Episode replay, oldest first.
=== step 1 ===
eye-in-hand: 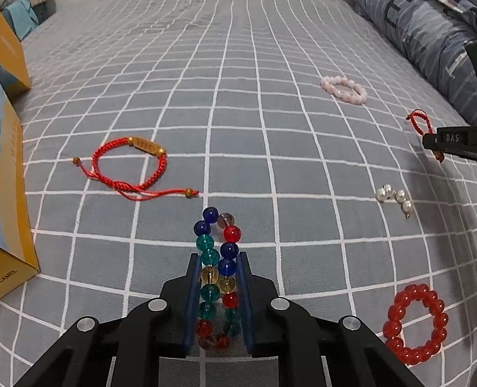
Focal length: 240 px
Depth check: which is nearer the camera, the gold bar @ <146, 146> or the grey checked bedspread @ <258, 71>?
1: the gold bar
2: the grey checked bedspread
1
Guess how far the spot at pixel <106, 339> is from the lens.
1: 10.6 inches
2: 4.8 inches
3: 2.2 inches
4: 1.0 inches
3
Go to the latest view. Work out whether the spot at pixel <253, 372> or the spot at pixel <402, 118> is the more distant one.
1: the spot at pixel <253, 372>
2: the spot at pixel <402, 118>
2
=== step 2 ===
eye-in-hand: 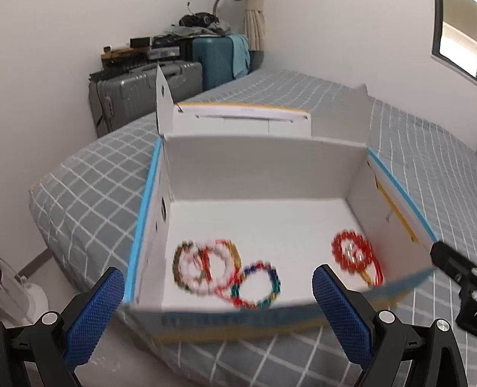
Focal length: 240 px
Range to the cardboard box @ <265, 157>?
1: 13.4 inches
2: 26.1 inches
1
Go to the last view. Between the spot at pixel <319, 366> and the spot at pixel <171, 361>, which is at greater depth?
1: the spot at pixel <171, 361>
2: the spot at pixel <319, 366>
1
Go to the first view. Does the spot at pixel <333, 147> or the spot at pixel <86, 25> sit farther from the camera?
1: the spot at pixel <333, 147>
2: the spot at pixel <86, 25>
2
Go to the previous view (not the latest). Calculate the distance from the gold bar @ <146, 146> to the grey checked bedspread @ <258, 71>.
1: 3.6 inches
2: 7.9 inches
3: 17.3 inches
2
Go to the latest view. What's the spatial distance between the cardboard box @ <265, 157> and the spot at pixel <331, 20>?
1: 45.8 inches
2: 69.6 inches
1
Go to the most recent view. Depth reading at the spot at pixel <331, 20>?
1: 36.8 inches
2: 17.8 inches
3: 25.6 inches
1
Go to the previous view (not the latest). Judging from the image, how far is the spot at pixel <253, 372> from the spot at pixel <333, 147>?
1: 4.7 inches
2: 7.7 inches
2
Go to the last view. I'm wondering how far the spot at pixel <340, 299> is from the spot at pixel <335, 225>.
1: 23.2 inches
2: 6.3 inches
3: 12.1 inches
3
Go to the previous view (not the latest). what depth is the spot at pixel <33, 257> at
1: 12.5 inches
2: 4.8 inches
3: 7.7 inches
2
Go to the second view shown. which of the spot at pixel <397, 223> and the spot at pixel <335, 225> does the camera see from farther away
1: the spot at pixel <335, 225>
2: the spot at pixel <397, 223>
1
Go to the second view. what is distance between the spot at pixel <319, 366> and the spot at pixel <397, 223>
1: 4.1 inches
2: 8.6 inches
2
